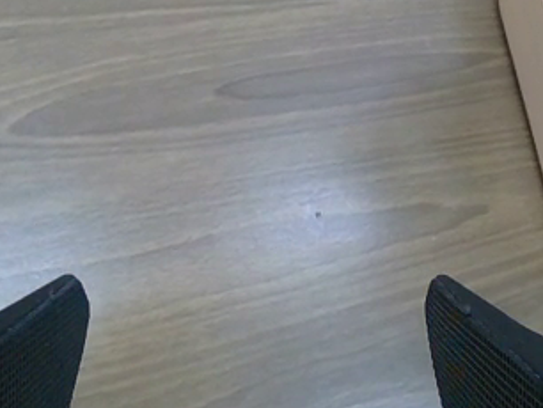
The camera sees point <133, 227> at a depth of 12.5 inches.
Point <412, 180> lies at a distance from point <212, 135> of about 4.1 inches.
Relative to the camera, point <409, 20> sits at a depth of 14.4 inches.
